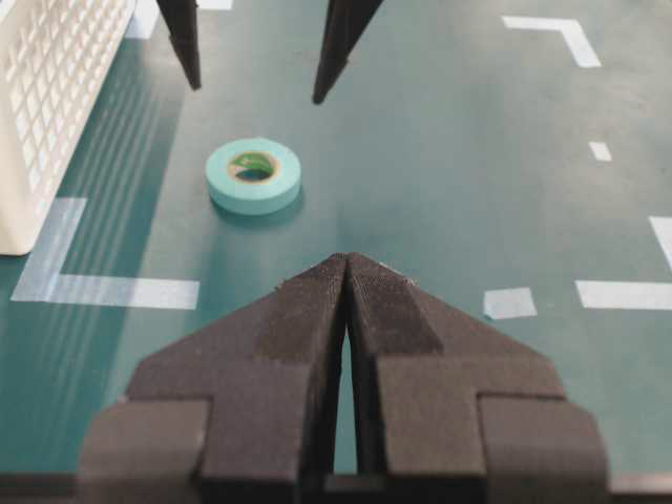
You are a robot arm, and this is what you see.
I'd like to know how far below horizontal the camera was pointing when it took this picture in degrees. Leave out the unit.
47
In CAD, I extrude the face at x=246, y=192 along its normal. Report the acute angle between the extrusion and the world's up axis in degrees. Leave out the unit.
2
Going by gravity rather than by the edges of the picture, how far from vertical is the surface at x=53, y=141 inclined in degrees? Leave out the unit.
6
